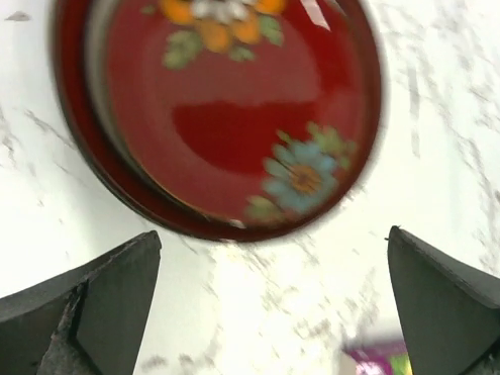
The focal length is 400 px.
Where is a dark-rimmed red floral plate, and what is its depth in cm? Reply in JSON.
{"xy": [230, 89], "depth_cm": 22.6}
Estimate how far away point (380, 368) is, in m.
0.315
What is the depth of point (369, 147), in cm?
26.8
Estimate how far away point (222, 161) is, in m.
0.220
